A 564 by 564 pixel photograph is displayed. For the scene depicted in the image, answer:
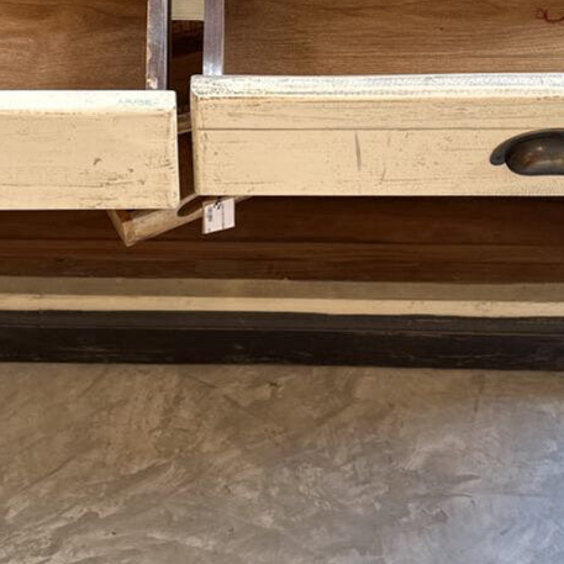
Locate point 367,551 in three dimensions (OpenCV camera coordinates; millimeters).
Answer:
(82, 263, 1174)

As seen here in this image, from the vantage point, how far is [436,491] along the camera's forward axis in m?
1.21

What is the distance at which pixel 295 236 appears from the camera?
48.0 inches

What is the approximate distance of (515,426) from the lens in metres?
1.26

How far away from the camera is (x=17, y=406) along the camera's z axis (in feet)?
4.09

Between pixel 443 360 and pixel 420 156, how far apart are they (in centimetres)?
48

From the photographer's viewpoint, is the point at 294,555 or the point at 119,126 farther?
the point at 294,555

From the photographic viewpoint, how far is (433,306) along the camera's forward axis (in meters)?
1.20

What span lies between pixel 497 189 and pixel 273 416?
1.52ft

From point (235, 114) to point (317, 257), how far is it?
42 centimetres

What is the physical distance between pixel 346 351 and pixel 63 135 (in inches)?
21.4

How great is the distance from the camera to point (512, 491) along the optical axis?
122 centimetres

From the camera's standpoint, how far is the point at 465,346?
1250 mm

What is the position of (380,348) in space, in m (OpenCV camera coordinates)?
(0.10, 0.07, 1.25)

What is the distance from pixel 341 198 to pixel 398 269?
0.11 meters

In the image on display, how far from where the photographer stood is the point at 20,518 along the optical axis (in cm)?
118

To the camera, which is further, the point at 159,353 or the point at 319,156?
the point at 159,353

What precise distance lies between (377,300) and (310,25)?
0.33 meters

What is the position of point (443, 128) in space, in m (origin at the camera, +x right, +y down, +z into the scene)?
(0.11, -0.11, 0.82)

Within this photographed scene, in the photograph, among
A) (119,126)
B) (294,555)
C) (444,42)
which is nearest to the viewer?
(119,126)

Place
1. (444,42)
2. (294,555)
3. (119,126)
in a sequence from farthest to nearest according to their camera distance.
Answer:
(294,555) > (444,42) > (119,126)

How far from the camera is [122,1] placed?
0.93 metres

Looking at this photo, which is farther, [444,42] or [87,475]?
[87,475]
